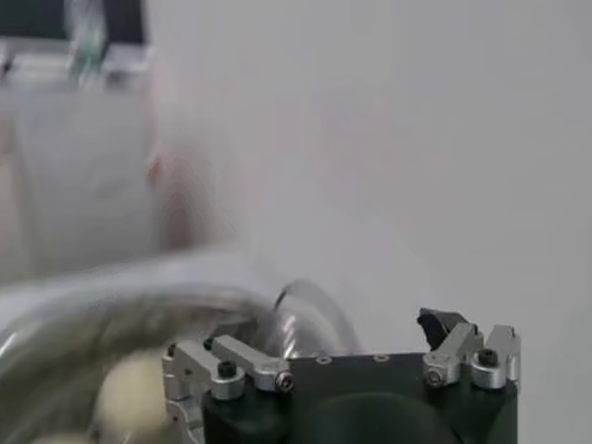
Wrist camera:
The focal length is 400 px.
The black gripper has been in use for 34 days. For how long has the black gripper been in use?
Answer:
34 days
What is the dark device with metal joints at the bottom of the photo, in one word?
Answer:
Gripper
What's the camera's distance to the spot at pixel <551, 128>?
Answer:
30.2 cm
Check the photo: how much farther is the spot at pixel <86, 173> than the spot at pixel <323, 267>?
Answer:
66.2 cm
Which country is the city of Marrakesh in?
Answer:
Marrakesh is in Morocco.
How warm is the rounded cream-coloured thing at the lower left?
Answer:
The photo can't show its temperature, so I can't tell how warm it is.
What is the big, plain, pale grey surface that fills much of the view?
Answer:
It looks like a wall.
Which of these two is further from the camera: the spot at pixel <544, 291>, the baozi at <129, 387>?
Answer:
The baozi at <129, 387>
Work out how far the spot at pixel <265, 107> is from the camera's viewpoint.
Answer:
74.2 cm
